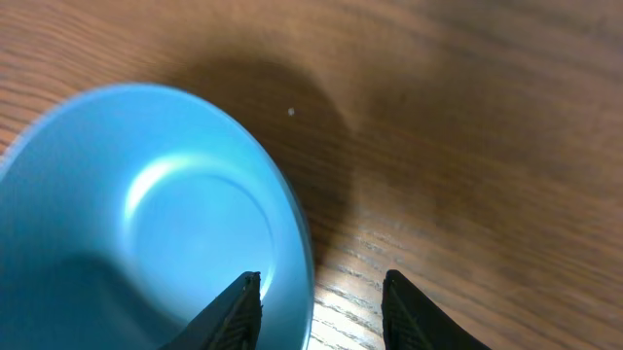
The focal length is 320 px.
Q: lateral offset of the bowl at (150, 209) from the gripper fingers in inches? Return JSON. Count right as positive.
A: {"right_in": -4.1}
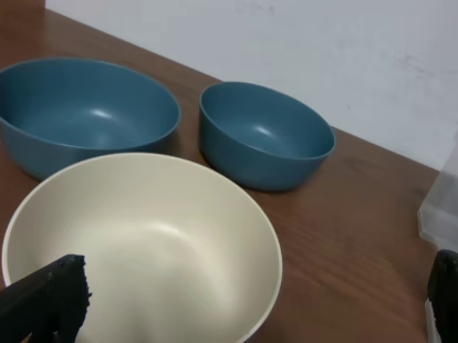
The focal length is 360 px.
Q: lateral offset of the dark blue bowl at (80, 110) from the gripper fingers in inches? Return JSON. Count right as positive.
A: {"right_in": -7.6}
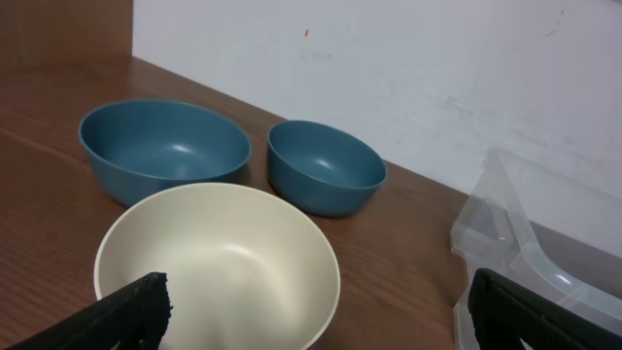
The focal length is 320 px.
Q: lateral offset of the dark blue bowl at (162, 144) from the gripper fingers in inches? Return JSON. Count right as positive.
A: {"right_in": -7.7}
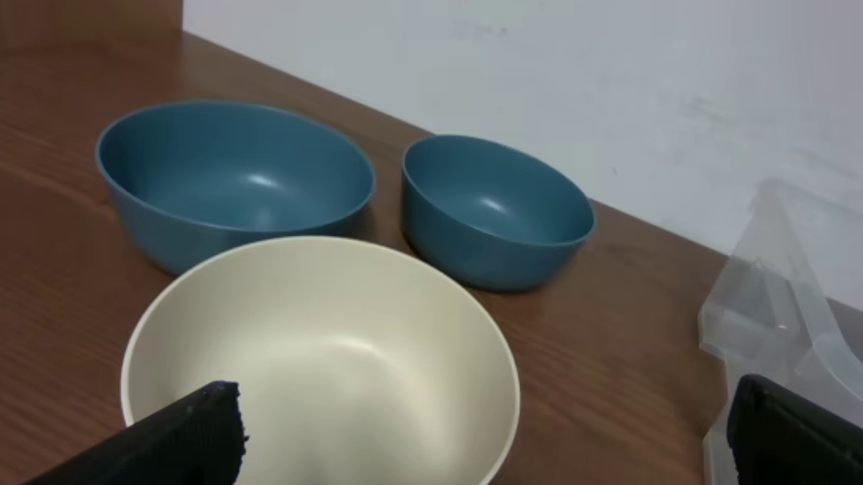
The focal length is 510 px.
Q: lateral offset of the dark blue bowl at (229, 174) from the gripper fingers in inches? Return JSON. Count right as positive.
A: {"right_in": -7.7}
